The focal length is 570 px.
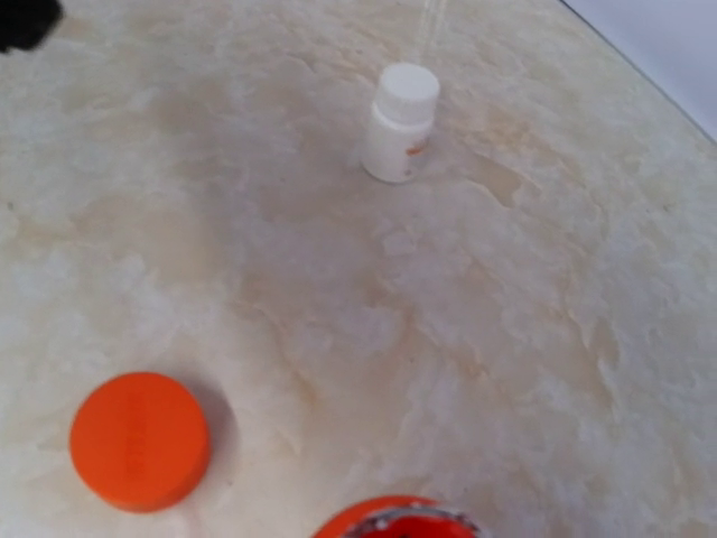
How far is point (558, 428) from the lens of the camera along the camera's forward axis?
0.777 feet

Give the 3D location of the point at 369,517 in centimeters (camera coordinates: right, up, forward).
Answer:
(0.3, -5.1, 11.3)

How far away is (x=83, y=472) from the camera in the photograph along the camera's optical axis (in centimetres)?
18.7

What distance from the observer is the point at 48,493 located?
0.196 m

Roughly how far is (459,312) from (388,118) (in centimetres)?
10.0

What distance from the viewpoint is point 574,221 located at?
309 millimetres

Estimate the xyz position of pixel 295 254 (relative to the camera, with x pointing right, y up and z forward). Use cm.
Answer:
(-2.8, 0.7, 27.4)

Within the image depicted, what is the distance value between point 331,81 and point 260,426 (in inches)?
8.91

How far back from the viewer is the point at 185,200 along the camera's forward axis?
0.938 ft

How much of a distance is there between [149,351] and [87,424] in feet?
0.152

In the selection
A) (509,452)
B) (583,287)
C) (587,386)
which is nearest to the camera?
(509,452)

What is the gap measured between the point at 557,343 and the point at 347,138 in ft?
0.532

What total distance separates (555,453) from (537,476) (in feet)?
0.047

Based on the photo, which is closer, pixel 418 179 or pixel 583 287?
pixel 583 287

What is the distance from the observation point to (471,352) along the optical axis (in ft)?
0.834

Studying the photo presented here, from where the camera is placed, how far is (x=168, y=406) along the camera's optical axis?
0.205 m

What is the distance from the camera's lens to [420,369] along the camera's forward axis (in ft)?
0.810

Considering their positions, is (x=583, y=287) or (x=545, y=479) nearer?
(x=545, y=479)

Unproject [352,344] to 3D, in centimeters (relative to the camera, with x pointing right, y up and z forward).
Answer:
(0.0, -3.3, 25.0)

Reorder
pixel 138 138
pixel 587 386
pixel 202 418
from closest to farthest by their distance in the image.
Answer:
1. pixel 202 418
2. pixel 587 386
3. pixel 138 138

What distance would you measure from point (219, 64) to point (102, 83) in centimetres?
7.5

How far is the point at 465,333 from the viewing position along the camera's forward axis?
0.260m

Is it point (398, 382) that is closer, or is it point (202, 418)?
point (202, 418)
